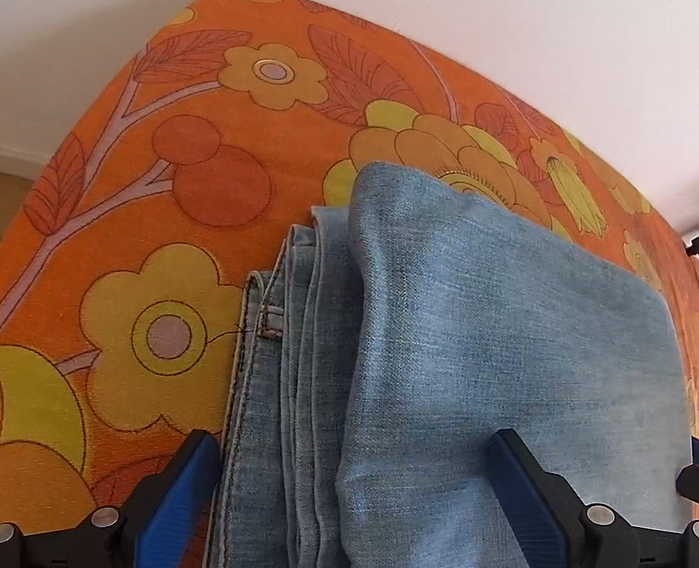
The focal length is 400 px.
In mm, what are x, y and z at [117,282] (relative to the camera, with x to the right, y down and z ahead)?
(-80, -2, 123)

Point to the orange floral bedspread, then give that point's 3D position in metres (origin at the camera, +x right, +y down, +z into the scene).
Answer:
(116, 258), at (-0.083, -0.011, 0.126)

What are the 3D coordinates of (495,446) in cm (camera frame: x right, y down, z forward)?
(4.0, 4.3, 9.7)

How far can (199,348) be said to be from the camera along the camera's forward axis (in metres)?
0.125

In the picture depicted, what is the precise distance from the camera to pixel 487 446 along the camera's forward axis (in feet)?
0.326

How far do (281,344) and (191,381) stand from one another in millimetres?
32

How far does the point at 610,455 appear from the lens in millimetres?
119

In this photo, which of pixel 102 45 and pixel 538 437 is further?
pixel 102 45

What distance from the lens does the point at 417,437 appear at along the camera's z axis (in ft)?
0.302

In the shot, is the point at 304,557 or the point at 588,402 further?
the point at 588,402

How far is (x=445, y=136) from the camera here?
226 mm

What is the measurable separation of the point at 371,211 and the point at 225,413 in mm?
77

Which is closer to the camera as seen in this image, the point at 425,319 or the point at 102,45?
the point at 425,319

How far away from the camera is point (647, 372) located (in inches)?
5.98

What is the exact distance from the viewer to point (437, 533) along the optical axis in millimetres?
83

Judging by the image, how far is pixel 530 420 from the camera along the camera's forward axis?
0.351 feet

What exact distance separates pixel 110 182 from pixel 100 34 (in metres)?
0.276

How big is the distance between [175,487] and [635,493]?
17.2cm
